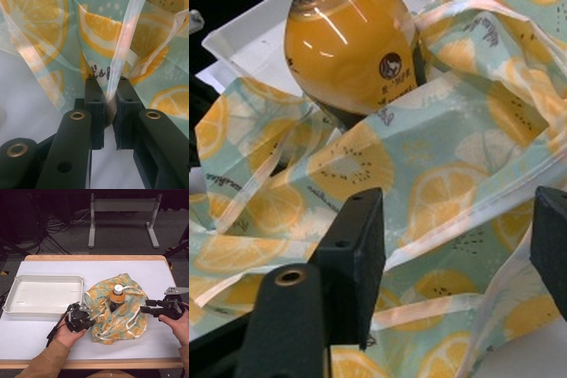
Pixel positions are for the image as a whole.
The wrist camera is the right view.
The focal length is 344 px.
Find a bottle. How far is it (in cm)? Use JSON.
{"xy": [352, 56], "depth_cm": 13.7}
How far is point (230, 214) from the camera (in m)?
0.184
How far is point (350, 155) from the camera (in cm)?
16.1
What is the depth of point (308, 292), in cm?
6.1
